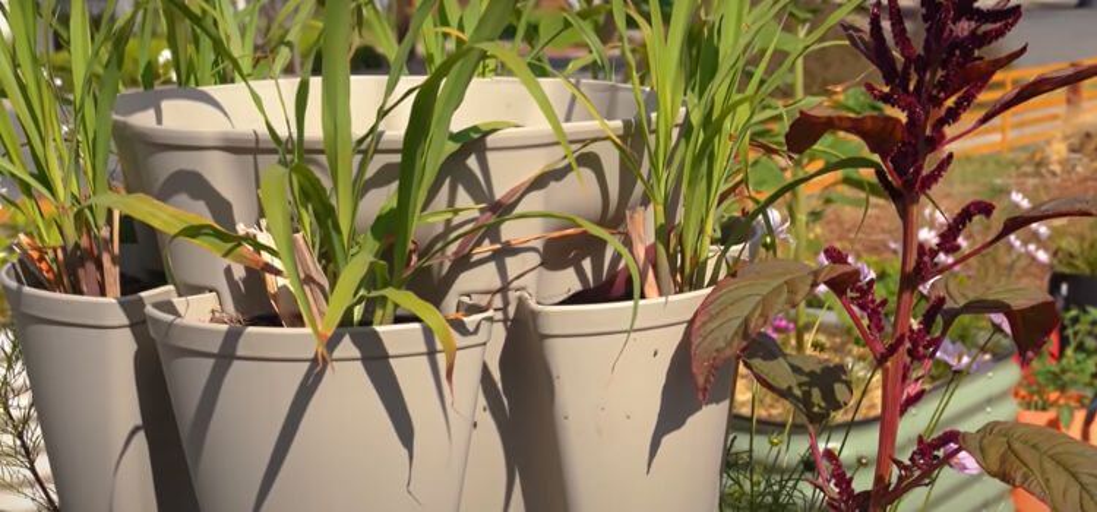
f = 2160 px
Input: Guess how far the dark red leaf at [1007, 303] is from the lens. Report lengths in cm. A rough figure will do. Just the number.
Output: 126
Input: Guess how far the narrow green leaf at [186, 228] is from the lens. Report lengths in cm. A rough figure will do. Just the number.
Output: 121
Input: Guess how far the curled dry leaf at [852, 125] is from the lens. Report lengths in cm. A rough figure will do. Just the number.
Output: 120
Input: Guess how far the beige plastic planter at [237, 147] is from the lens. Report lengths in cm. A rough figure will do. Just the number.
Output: 125
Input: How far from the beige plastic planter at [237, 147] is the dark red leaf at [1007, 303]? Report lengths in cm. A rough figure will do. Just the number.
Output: 46
